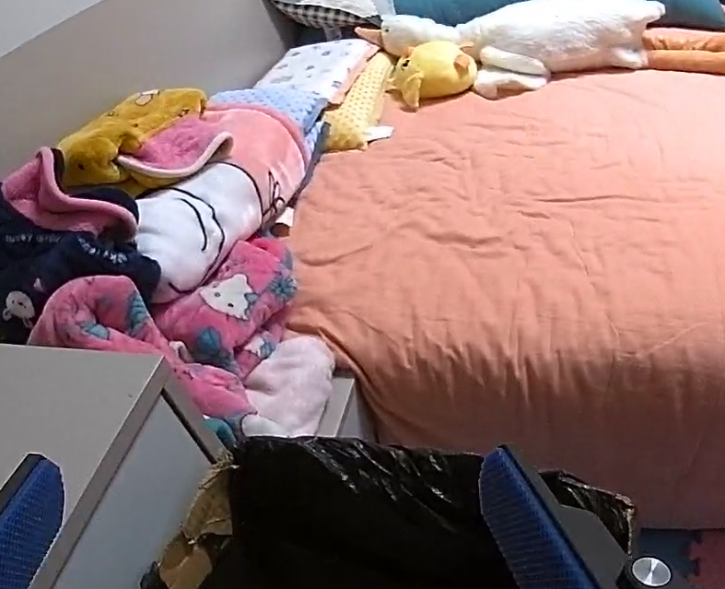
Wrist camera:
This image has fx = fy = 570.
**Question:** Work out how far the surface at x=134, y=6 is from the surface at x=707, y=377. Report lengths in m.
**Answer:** Roughly 1.230 m.

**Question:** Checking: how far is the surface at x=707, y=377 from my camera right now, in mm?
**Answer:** Roughly 628 mm.

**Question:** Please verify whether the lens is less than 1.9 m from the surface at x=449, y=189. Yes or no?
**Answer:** Yes.

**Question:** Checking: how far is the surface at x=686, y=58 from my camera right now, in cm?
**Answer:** Roughly 114.1 cm.

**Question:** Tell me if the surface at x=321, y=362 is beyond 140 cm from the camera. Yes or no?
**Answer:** No.

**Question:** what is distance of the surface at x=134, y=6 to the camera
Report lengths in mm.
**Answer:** Roughly 1021 mm.

